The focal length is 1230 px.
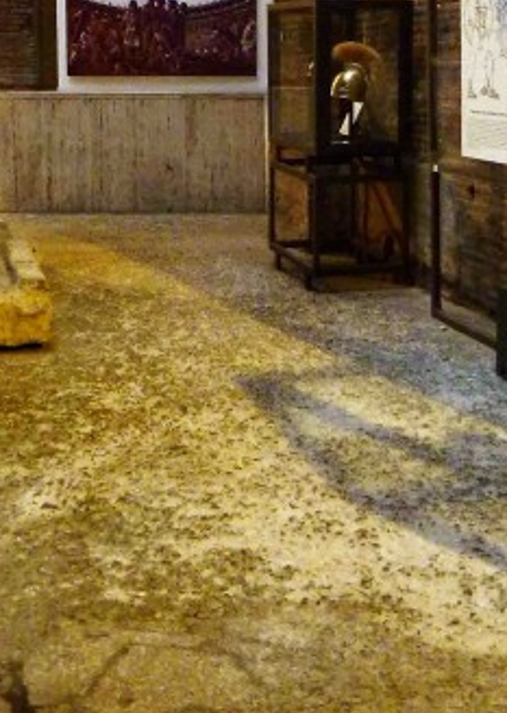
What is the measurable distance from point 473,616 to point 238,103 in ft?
28.5

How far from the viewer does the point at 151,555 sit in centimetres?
349

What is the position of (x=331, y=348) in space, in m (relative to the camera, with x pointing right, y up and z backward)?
(0.37, 0.04, -5.84)

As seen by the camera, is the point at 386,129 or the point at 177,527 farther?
the point at 386,129

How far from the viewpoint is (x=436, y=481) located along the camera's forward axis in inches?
160

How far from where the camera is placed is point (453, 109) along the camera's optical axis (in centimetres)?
657

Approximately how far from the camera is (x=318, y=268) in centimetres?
729

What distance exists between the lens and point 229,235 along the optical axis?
9.69 m

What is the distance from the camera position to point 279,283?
7527 mm

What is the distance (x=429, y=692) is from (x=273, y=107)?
18.9 ft

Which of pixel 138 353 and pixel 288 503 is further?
pixel 138 353

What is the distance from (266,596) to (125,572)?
1.34ft

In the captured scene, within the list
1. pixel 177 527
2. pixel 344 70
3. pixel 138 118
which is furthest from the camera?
pixel 138 118

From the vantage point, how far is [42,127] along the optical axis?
11.4 meters

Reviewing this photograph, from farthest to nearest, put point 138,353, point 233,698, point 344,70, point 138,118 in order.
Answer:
point 138,118 → point 344,70 → point 138,353 → point 233,698

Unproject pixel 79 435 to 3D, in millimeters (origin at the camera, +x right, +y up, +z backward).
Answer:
(-638, -287, -4551)

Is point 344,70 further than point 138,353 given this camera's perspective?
Yes

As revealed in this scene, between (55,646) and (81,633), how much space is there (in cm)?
8

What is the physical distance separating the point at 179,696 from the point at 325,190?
5834mm

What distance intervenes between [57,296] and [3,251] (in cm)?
41

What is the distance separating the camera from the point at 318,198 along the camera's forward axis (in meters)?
7.28

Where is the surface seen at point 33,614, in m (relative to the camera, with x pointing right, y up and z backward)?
(-0.55, -0.64, -3.13)

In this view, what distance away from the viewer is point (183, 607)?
317 cm
